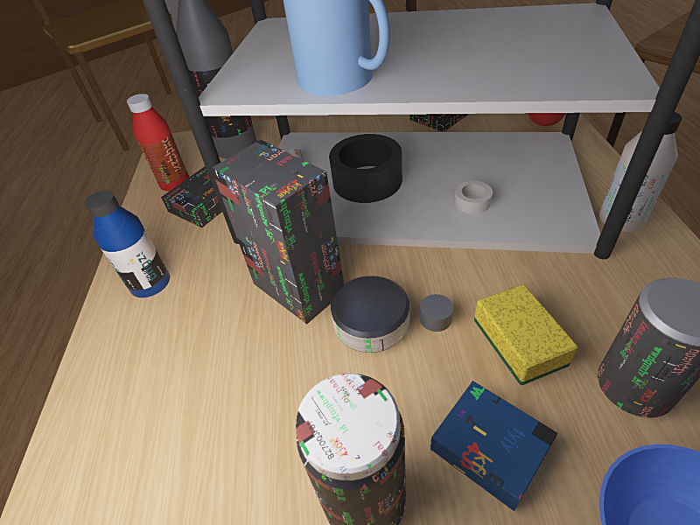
Distance (the bottle at (x=127, y=246), the point at (x=536, y=506))	479 millimeters
viewer distance to the box at (x=193, y=199)	659 millimeters
range to the point at (x=536, y=506)	374 millimeters
more remote of the point at (x=381, y=187) and the point at (x=590, y=40)	the point at (x=381, y=187)
distance between the point at (x=91, y=29) and the point at (x=129, y=91)	674 millimeters
